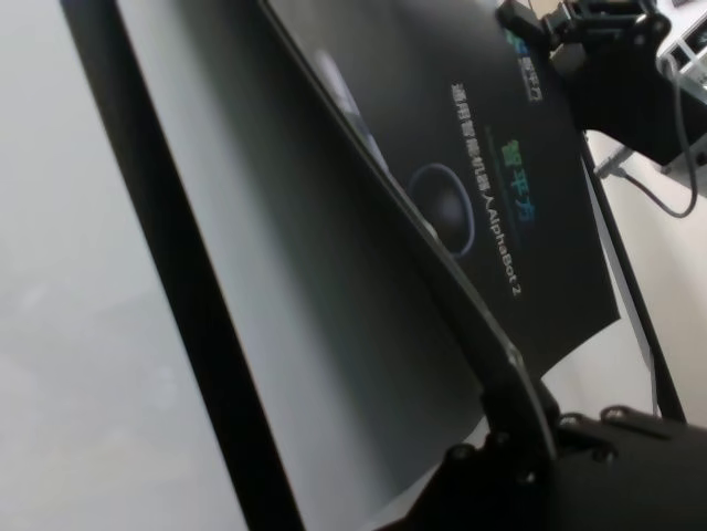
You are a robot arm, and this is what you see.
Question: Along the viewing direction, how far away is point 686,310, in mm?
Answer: ~1284 millimetres

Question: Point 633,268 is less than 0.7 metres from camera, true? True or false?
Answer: False

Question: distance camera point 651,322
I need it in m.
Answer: ~1.243 metres

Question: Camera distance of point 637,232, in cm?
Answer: ~130.3 centimetres

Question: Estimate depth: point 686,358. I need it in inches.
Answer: ~49.2 inches

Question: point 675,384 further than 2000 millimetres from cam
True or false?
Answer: False

